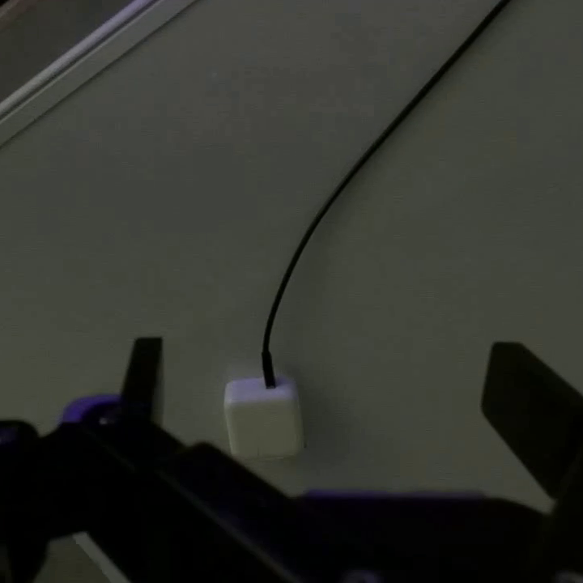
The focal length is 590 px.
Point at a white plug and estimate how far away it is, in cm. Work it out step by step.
Location: (263, 414)
Endpoints: (259, 378), (267, 457)
Span in the image = sqrt((267 - 259)**2 + (457 - 378)**2) = 79 px
Real span ~ 4.8 cm
Distance = focal length * real span / span in the image = 590 * 4.8 / 79 = 35.8 cm
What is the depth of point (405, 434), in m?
0.381
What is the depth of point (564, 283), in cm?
34.5
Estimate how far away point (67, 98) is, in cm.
32.8
